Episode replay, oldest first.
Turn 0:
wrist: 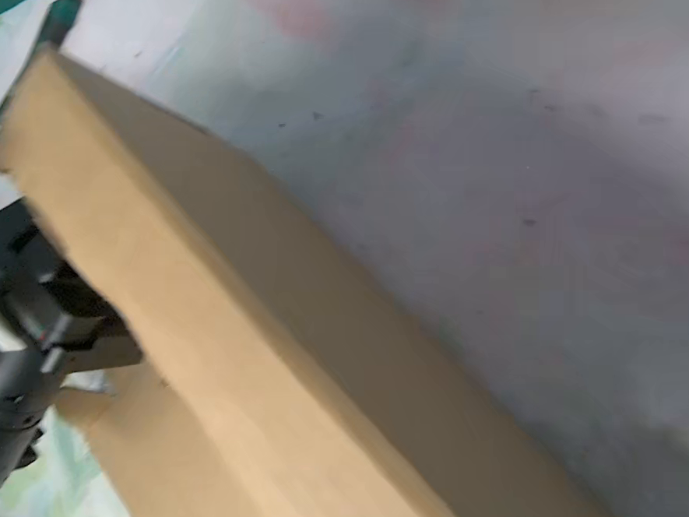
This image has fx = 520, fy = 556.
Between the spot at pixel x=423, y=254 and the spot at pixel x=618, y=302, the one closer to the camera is the spot at pixel x=618, y=302.
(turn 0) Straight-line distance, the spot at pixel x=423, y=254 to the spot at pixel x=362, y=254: 0.038 m.
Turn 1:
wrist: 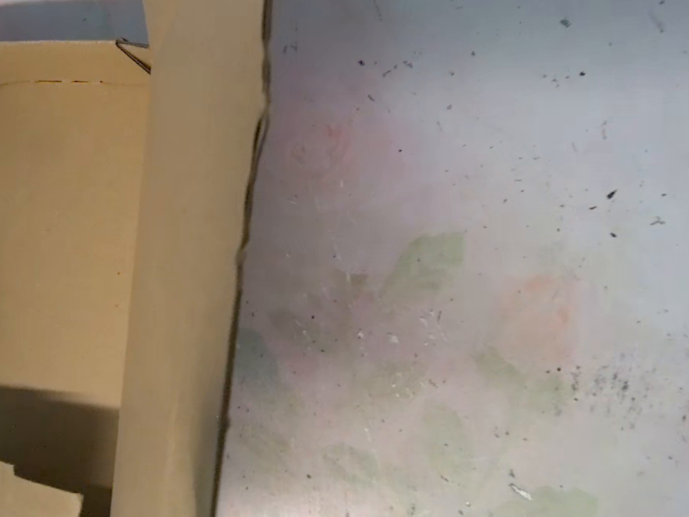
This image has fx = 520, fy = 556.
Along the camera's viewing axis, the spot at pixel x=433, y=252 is 0.300 m out.
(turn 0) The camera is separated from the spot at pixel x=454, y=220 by 0.306 m.
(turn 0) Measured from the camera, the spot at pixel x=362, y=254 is 0.329 m away.
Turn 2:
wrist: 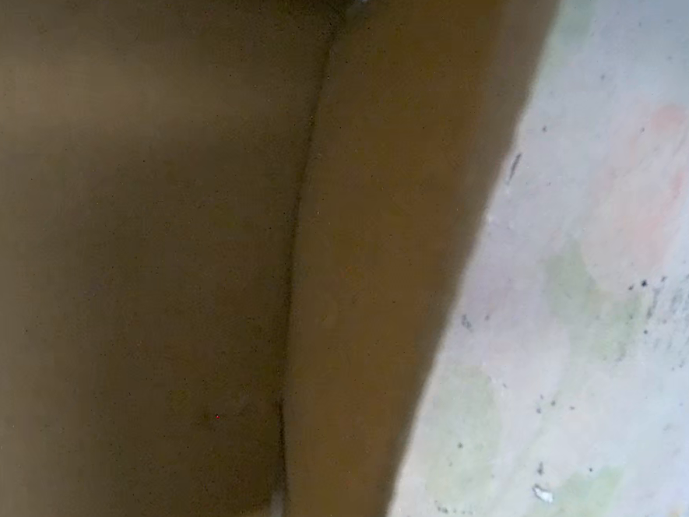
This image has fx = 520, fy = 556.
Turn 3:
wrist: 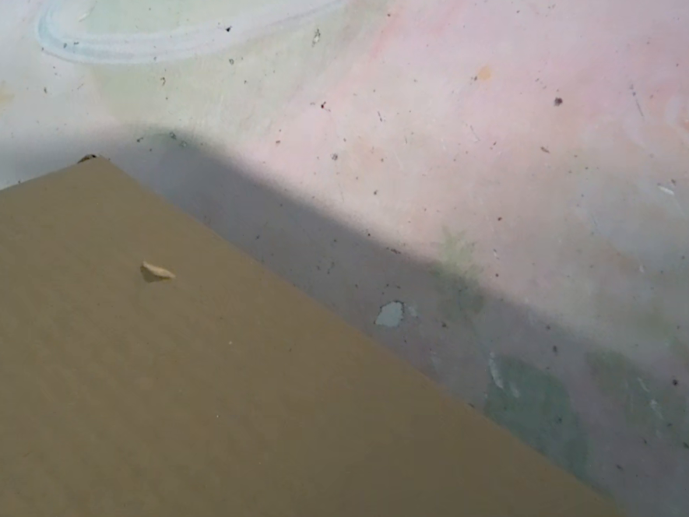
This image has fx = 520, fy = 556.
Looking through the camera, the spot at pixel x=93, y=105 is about 0.299 m away.
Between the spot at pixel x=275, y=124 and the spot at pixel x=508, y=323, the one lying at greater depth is the spot at pixel x=275, y=124.
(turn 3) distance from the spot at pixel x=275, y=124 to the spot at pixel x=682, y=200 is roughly 0.174 m
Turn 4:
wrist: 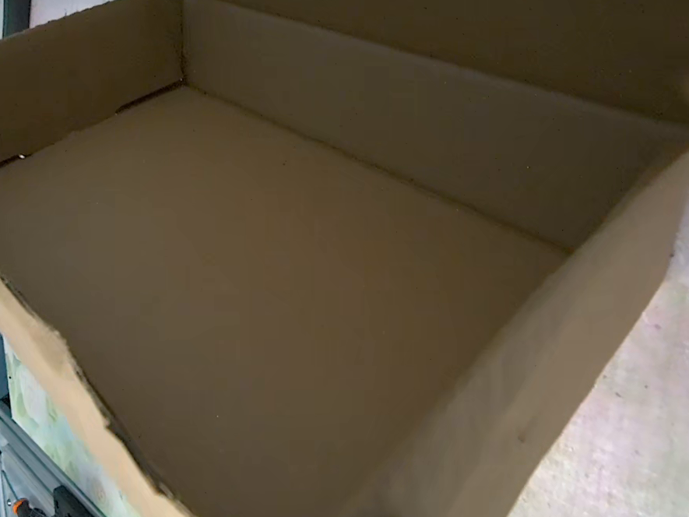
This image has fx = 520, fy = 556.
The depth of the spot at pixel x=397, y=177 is 0.232 m.
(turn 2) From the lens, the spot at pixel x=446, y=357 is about 0.127 m away.
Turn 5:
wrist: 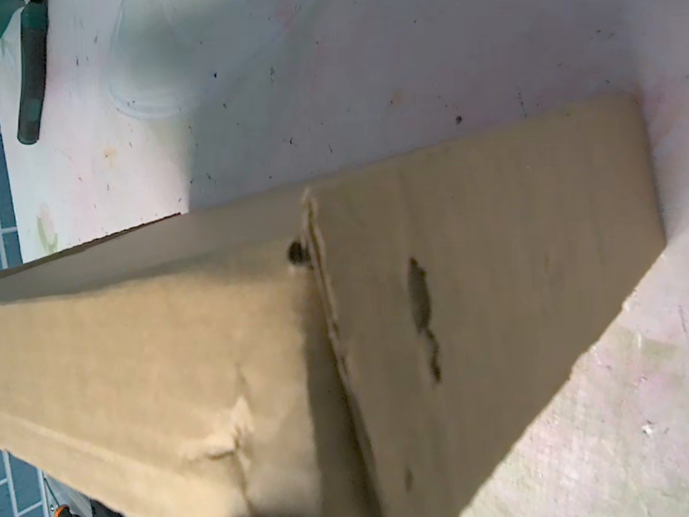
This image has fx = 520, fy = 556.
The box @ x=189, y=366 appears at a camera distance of 0.089 m.
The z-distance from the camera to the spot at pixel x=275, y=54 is 0.290 m.
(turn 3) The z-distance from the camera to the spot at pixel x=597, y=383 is 0.200 m.
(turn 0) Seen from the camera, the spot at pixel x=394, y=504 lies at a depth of 0.134 m.
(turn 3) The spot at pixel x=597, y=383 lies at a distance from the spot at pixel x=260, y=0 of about 0.235 m.
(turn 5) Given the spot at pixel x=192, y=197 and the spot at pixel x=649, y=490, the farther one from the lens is the spot at pixel x=192, y=197.
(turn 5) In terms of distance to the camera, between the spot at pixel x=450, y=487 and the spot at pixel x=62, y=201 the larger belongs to the spot at pixel x=62, y=201.
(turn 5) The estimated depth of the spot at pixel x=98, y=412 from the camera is 0.115 m.
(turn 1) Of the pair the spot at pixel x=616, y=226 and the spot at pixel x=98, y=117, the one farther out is the spot at pixel x=98, y=117.
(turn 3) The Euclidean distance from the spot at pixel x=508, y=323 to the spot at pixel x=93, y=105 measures 0.254 m.
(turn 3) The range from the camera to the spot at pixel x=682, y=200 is 0.207 m.
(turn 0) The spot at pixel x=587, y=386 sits 0.274 m from the camera.
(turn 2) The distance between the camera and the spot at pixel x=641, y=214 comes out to 0.150 m.
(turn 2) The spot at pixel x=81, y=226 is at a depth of 0.077 m.
